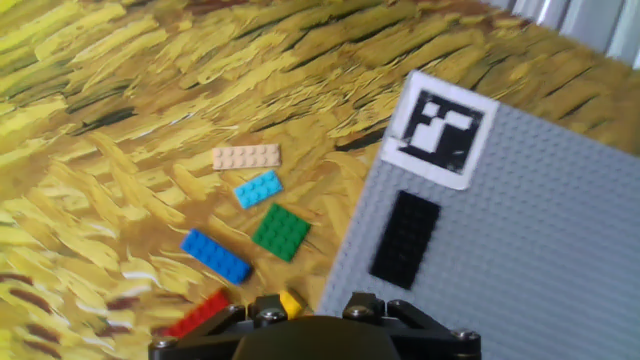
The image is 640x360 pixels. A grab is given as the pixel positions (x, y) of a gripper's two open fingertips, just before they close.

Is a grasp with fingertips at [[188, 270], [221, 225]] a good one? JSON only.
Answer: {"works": true}

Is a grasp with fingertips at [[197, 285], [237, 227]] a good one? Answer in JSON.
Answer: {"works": true}

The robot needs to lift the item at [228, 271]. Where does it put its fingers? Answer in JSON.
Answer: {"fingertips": [[201, 279], [232, 232]]}

